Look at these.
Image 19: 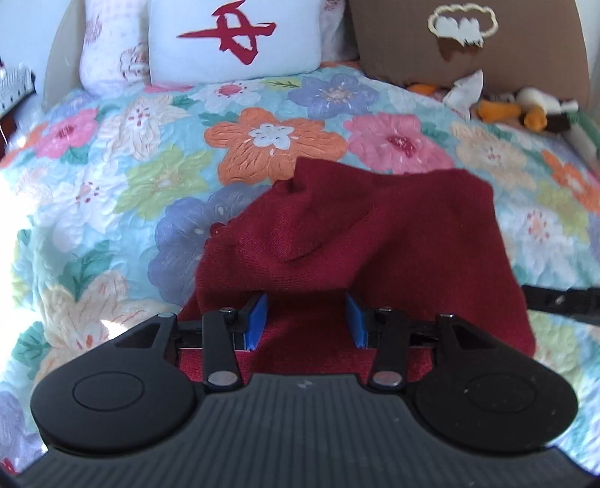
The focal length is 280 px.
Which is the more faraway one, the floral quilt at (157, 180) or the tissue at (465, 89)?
The tissue

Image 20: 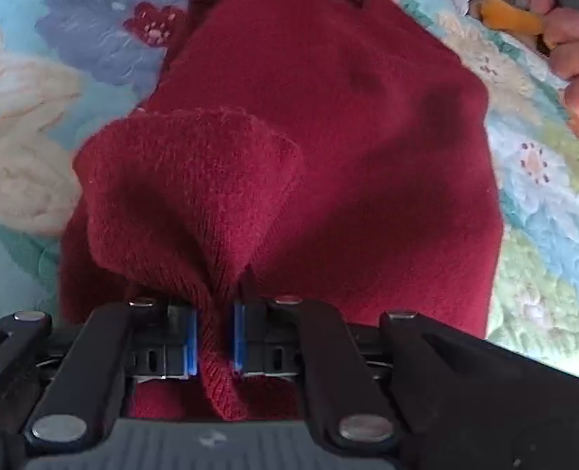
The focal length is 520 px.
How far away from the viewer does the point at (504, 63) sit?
0.595 m

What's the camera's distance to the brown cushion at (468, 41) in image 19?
0.363 m

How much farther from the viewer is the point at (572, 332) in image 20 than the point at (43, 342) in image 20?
0.261 m

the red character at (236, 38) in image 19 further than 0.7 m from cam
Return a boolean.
False

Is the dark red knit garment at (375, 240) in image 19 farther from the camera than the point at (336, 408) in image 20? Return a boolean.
True

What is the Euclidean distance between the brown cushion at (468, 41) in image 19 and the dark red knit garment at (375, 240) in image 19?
0.501 m

